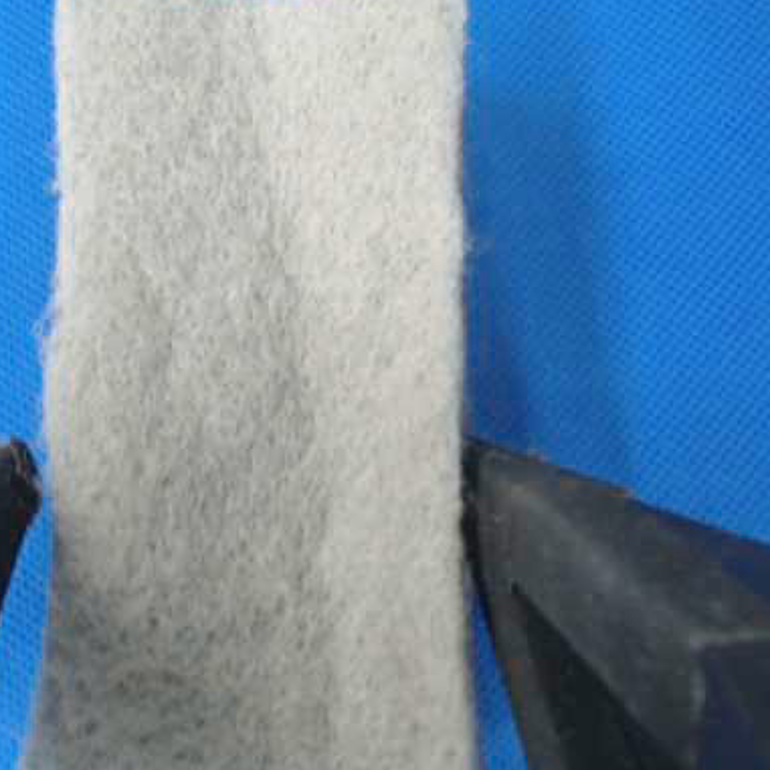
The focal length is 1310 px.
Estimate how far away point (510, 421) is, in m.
0.188
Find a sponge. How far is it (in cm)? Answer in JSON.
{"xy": [217, 249], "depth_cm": 16.4}
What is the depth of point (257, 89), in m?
0.167
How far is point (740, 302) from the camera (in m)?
0.193
